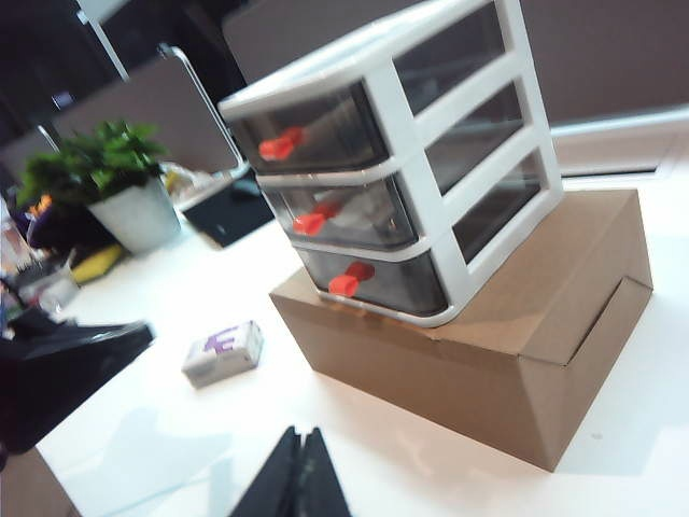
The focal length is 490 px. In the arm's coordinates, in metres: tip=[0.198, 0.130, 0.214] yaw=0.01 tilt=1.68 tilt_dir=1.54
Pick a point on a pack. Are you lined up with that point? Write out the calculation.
Pack: pixel (223, 353)
Where the gripper would land if lowered straight down: below the image
Error right in the image ≈ -0.197 m
Error up in the image ≈ 0.334 m
Image right, in the arm's axes = (cos(yaw), sin(yaw)) = (cos(0.01), sin(0.01)) = (1.000, 0.010)
Image up, in the arm's axes = (-sin(yaw), cos(yaw)) = (-0.010, 1.000)
Move = error right × image right + error up × image up = -0.197 × (1.000, 0.010) + 0.334 × (-0.010, 1.000) = (-0.200, 0.332) m
New position = tip + move = (0.198, 0.130) + (-0.200, 0.332) = (-0.002, 0.462) m
Distance to move = √((-0.200)² + 0.332²) = 0.388 m
Lined up (within 0.02 m)? 0.388 ≥ 0.02, so no
